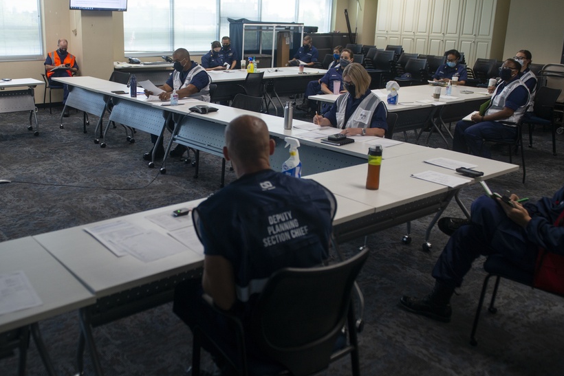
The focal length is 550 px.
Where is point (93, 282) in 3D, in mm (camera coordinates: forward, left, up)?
(1753, 595, -300)

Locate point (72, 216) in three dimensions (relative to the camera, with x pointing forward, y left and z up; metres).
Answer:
(4.31, 1.62, -0.22)

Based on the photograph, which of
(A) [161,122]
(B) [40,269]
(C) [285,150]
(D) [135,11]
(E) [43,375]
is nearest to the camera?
(B) [40,269]

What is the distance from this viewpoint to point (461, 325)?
2860 millimetres

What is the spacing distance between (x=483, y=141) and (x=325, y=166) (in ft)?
7.79

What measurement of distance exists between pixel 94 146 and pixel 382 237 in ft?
13.1

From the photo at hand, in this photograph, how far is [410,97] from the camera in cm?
658

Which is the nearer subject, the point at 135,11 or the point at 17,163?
the point at 17,163

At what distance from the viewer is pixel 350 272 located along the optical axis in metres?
1.69

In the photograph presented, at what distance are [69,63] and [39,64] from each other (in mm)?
751

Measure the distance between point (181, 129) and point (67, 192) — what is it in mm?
1176

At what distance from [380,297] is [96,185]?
10.1 ft

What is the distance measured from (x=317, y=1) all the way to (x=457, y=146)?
341 inches

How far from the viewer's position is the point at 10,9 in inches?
348

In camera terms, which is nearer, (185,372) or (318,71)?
(185,372)

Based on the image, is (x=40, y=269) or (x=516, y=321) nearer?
(x=40, y=269)

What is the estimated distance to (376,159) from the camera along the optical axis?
278 cm

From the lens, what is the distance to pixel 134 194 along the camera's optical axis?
485 centimetres

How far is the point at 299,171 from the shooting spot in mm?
2882

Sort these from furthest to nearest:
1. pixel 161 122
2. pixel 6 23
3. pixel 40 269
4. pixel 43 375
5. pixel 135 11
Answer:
pixel 135 11, pixel 6 23, pixel 161 122, pixel 43 375, pixel 40 269

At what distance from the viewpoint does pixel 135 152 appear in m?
6.30

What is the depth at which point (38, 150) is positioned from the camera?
6365 millimetres

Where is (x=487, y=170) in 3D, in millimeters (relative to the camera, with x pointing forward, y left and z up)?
(3291, -1225, 106)
